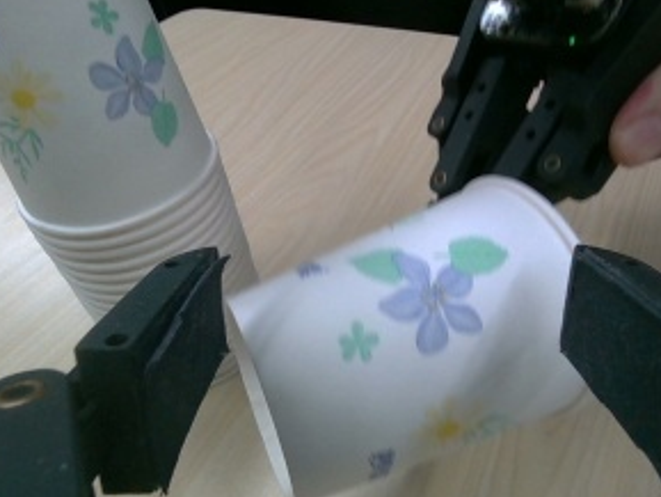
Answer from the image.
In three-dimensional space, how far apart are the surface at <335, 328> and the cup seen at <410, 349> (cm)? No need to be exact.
Roughly 2 centimetres
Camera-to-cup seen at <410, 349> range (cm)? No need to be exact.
Roughly 11 centimetres
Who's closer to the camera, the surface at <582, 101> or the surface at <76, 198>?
The surface at <582, 101>
